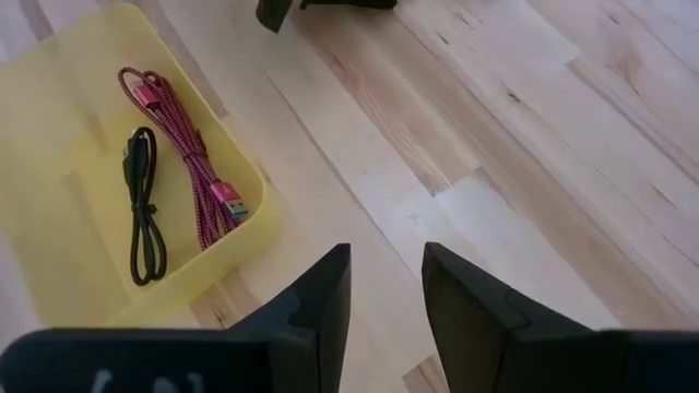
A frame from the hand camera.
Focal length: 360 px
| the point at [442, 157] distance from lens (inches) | 10.3 |
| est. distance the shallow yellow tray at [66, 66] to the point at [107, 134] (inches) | 2.2 |
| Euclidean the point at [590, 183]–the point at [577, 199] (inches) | 0.6 |
